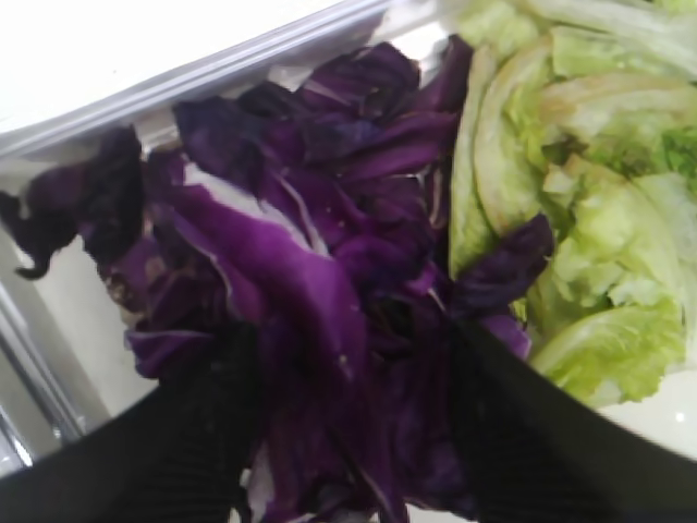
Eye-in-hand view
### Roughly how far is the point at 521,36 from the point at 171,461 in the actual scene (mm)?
The distance is about 124 mm.

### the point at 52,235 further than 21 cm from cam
No

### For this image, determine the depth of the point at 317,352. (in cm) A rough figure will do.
I'd say 12 cm.

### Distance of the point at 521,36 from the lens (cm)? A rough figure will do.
The depth is 14 cm.

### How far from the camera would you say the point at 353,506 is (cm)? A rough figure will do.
About 14 cm from the camera.

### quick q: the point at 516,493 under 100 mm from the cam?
Yes

